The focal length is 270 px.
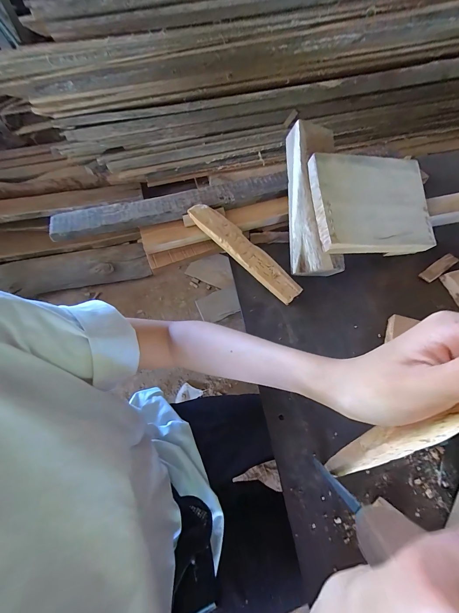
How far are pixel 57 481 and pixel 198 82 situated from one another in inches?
58.12

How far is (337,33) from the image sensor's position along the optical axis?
42.55 inches

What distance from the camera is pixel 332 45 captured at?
1.10m

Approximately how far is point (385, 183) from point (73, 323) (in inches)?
17.09

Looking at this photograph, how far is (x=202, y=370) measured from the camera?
0.33m

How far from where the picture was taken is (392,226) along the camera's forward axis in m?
0.38

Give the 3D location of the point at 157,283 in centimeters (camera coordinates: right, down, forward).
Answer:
(-35.9, -11.6, 134.2)

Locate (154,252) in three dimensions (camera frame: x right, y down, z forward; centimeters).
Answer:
(-12.1, -8.7, 43.7)

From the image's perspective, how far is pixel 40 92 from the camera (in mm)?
1118

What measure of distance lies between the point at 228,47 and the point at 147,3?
1.070 ft

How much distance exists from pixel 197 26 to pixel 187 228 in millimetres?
1207

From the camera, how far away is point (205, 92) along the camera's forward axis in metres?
1.20

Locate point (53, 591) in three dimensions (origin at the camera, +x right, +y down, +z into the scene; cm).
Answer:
(-11.5, 18.6, 17.7)

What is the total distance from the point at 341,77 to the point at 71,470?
1.56 m

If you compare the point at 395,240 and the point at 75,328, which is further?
the point at 395,240

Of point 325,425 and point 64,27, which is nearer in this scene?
point 325,425

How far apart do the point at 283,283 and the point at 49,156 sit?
160.0 centimetres

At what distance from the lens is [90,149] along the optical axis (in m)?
1.27

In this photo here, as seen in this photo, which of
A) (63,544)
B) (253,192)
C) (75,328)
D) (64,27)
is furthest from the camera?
(64,27)

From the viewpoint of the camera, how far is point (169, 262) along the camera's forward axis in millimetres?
433

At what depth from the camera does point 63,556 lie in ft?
0.62

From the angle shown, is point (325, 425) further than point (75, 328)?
Yes

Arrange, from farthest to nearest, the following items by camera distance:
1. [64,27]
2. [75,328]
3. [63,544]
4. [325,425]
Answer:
[64,27] → [325,425] → [75,328] → [63,544]
